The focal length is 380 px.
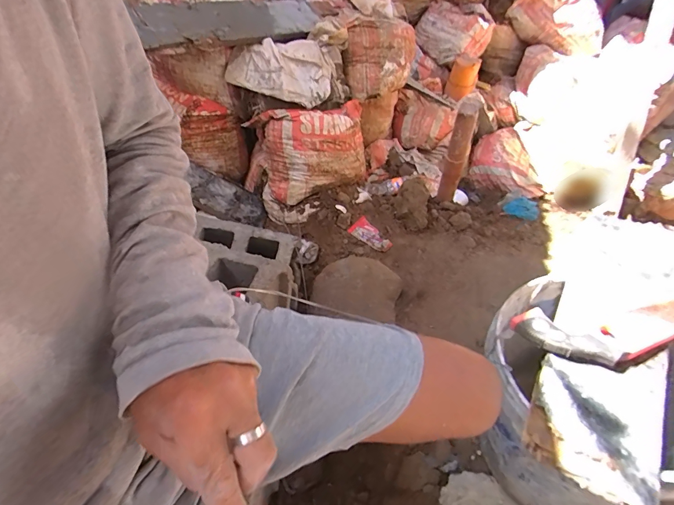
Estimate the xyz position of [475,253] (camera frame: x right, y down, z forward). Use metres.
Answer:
(0.411, 0.002, 1.116)

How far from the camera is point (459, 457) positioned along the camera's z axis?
0.753m

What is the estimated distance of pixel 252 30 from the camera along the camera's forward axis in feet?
3.827

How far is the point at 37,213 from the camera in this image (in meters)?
0.196

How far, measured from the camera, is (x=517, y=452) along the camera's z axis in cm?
56.9

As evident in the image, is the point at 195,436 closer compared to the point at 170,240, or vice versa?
the point at 195,436

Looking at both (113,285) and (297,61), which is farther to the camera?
(297,61)

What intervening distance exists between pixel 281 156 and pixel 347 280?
1.494ft

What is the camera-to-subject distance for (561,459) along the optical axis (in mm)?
417

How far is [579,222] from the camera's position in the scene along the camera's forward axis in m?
1.359

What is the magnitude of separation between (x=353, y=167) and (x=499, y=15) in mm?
1861

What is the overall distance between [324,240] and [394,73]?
698mm

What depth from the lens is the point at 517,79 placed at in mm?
2017

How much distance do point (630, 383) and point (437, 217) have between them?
80.6 cm

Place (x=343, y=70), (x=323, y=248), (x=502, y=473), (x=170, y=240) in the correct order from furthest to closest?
(x=343, y=70) → (x=323, y=248) → (x=502, y=473) → (x=170, y=240)

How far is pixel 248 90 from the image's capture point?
45.77 inches

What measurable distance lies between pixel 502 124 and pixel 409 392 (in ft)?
5.861

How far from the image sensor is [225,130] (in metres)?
1.264

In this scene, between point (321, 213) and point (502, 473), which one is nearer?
point (502, 473)

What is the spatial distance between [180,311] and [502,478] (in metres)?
0.682

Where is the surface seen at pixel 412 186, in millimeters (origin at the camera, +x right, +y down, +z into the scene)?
(238, -208, 1190)

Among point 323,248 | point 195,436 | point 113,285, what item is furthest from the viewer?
point 323,248

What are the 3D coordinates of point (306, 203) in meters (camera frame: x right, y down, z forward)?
(-0.095, -0.152, 1.169)
